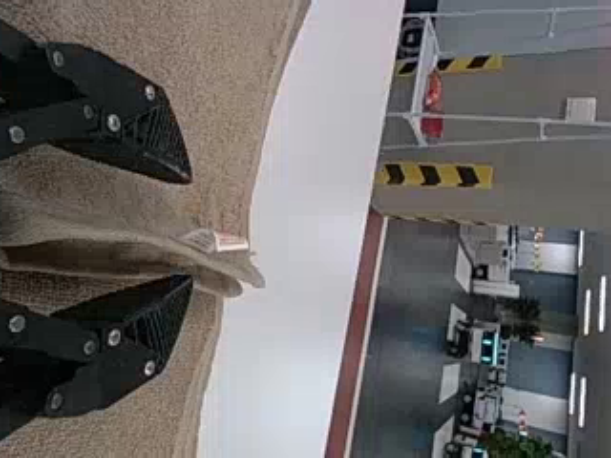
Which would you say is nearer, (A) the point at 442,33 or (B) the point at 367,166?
(B) the point at 367,166

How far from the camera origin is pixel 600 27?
1829mm

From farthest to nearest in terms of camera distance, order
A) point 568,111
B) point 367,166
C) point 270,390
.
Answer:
point 568,111
point 367,166
point 270,390

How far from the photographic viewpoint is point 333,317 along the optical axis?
447 mm

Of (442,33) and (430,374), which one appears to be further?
(430,374)

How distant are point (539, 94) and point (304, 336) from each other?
2061 mm

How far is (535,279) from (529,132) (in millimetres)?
11073

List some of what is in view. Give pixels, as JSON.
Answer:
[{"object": "small white label", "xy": [230, 241]}]

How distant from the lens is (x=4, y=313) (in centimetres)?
11.2

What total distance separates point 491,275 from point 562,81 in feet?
23.635

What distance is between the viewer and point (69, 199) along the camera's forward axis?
0.184 m

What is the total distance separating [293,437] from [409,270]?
11.955 feet

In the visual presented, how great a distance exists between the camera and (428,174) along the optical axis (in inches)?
82.90

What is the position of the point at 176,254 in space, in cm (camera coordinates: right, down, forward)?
(-6.2, 1.2, 20.7)

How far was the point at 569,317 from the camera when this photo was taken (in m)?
10.786

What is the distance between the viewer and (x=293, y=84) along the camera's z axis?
0.340 m

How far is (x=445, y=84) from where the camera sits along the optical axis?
7.151 ft

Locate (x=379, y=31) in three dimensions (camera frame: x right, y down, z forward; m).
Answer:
(0.089, -0.238, 0.490)
